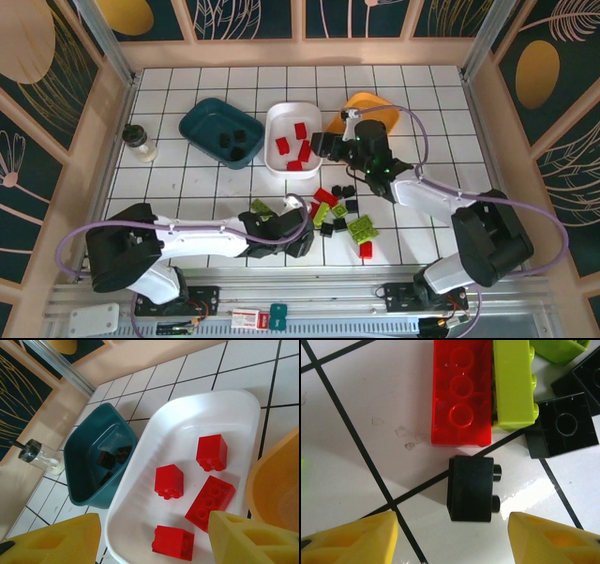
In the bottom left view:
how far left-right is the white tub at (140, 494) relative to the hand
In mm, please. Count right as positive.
-17
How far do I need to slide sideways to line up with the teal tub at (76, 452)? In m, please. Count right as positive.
-0.188
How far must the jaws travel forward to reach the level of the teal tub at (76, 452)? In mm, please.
352
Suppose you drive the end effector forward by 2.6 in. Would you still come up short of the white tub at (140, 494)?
Yes.
